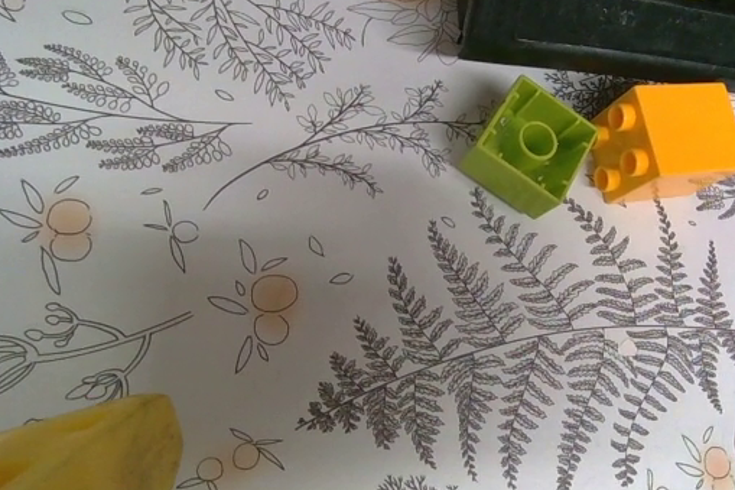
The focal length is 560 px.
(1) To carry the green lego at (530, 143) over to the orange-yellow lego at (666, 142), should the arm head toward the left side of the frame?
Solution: No.
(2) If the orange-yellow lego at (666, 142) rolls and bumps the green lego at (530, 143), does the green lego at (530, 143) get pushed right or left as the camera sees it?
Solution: Left.
